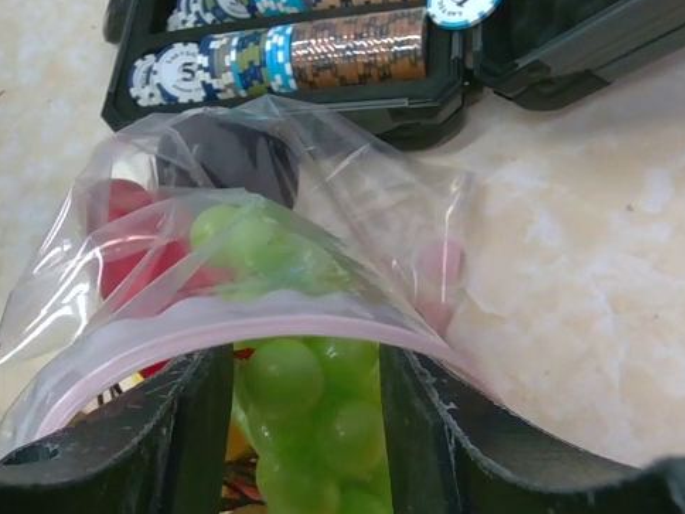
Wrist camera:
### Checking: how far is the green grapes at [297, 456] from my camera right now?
I'd say 17.2 cm.

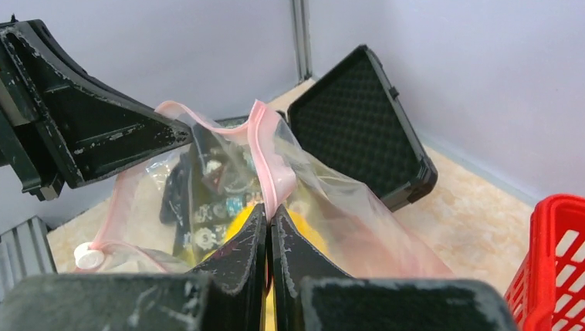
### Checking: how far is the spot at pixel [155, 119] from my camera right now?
I'd say 22.5 cm.

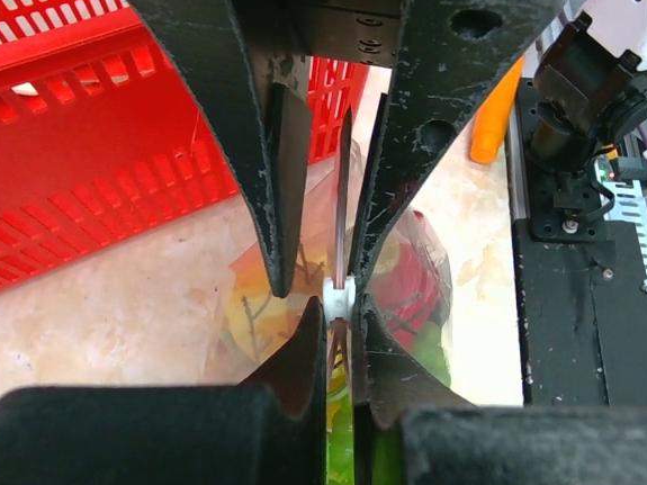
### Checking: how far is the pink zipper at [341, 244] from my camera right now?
I'd say 14.5 cm.

